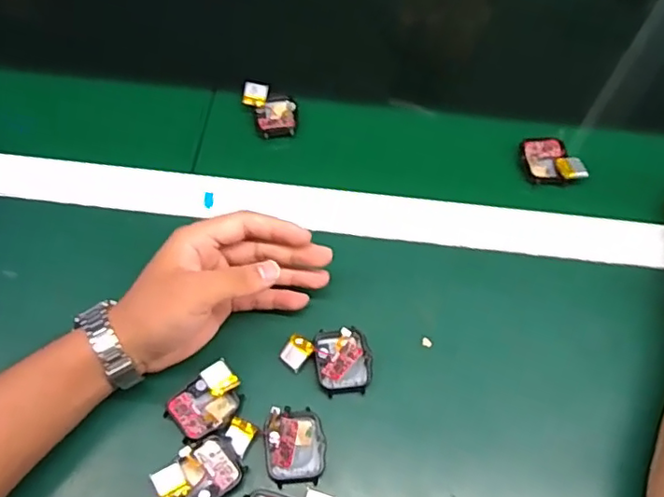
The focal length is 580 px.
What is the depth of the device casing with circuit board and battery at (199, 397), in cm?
38.3
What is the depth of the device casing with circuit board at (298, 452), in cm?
37.3
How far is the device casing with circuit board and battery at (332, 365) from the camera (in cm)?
40.3
